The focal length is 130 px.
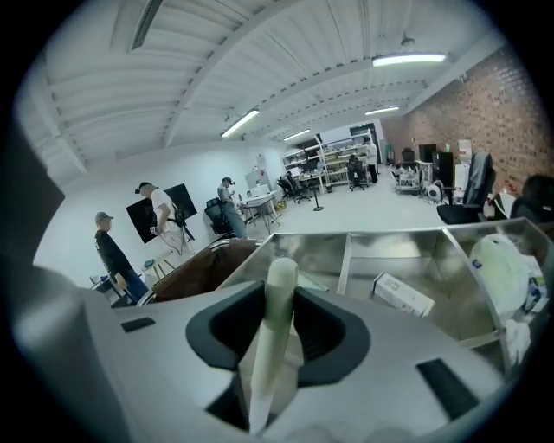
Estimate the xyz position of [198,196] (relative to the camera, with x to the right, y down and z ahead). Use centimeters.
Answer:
(-196.5, -55.6, 292.9)

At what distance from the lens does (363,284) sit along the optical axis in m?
0.221

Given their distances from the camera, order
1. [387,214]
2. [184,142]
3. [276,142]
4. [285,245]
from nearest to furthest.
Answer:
[285,245] → [387,214] → [184,142] → [276,142]

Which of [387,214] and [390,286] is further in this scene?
[387,214]

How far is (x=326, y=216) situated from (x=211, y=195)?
2.933m

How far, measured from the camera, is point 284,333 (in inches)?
3.60

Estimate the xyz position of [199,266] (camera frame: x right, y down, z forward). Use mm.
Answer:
(-314, 193, 460)

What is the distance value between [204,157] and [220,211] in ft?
5.009

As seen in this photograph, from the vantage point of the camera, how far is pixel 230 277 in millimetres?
253

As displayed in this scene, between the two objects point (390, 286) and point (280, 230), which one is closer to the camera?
point (390, 286)

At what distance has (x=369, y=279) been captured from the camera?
222 mm

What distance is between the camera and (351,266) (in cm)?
27.1

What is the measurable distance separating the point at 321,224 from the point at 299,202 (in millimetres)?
1849

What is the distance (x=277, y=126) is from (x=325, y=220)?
3.481 metres

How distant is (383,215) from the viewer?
6.686ft

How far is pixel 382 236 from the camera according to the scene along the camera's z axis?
0.233 meters

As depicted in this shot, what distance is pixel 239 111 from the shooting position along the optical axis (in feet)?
7.979
